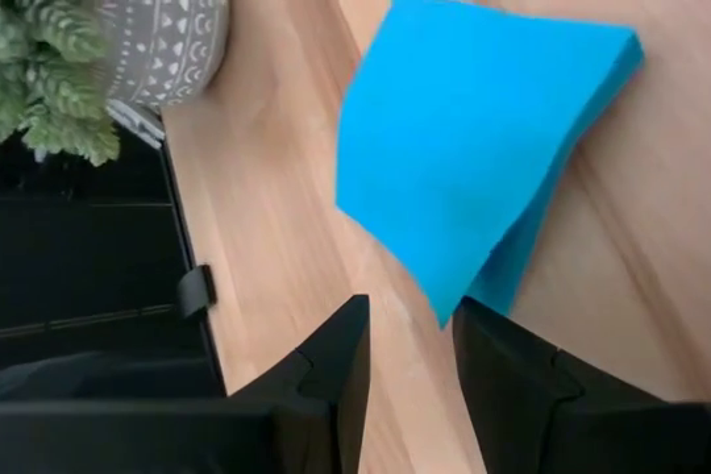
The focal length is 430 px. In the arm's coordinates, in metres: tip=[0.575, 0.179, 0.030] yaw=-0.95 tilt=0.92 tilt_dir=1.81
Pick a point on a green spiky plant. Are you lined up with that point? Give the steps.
Green spiky plant: at (24, 66)
Going straight down, the gripper lands at: (434, 306)
Error right in the image: about -0.147 m
Error up in the image: about 0.084 m
Image right, in the arm's axes = (cos(yaw), sin(yaw)) = (cos(-0.95), sin(-0.95)) = (0.582, -0.813)
Image up, in the arm's axes = (-sin(yaw), cos(yaw)) = (0.813, 0.582)
Move = error right * image right + error up * image up = -0.147 * (0.582, -0.813) + 0.084 * (0.813, 0.582) = (-0.017, 0.168) m
New position = tip + move = (0.575, 0.179) + (-0.017, 0.168) = (0.558, 0.347) m
Length of the move = sqrt((-0.017)^2 + 0.168^2) = 0.169 m
Lined up (within 0.02 m)? 0.169 >= 0.02, so no
